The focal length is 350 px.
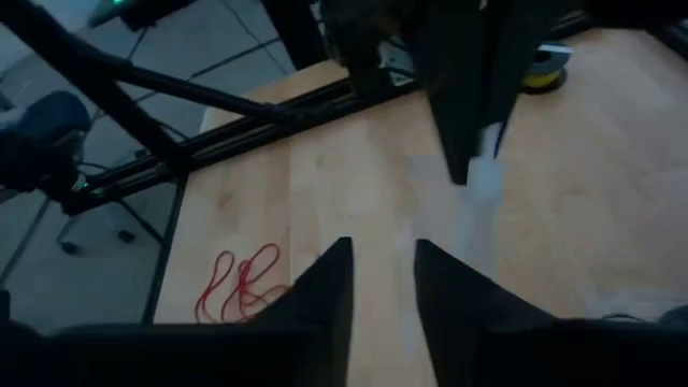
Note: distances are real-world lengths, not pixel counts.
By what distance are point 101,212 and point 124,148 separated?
45.3cm

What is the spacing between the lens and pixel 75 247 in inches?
72.24

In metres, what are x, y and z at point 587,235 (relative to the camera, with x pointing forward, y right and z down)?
(0.336, 0.233, 0.040)

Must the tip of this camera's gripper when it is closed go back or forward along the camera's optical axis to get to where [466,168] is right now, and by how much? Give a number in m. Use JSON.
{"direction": "forward", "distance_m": 0.020}

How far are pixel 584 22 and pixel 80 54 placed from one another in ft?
2.26

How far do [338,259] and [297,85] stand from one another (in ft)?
2.08

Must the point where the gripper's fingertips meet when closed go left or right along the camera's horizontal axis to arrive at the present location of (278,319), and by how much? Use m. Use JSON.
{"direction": "left", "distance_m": 0.022}

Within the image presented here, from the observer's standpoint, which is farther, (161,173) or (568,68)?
(161,173)

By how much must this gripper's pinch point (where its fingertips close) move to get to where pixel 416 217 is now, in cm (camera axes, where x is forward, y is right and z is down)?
(30.5, 7.1, 0.9)

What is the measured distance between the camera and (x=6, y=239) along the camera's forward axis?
2.15m

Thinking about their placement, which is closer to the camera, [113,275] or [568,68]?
[568,68]

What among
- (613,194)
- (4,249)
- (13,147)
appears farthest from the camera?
(4,249)

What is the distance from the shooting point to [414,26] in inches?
5.49

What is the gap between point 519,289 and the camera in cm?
33.0

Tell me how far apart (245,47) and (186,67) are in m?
0.57

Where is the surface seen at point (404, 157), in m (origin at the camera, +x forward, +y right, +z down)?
(0.473, 0.078, -0.050)

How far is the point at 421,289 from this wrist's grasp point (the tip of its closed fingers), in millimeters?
20

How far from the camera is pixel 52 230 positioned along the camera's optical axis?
2.04 metres

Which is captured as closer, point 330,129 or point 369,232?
point 369,232

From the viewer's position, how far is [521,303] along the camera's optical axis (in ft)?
0.21

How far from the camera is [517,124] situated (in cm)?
44.2

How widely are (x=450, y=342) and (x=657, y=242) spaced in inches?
13.92

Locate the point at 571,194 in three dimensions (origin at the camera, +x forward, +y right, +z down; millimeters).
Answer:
(366, 236, -1)

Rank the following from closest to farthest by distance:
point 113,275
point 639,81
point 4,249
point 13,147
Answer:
1. point 639,81
2. point 13,147
3. point 113,275
4. point 4,249

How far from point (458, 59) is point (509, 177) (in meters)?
0.32

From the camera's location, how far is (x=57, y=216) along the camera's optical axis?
211.2 cm

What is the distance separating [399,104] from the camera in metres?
0.54
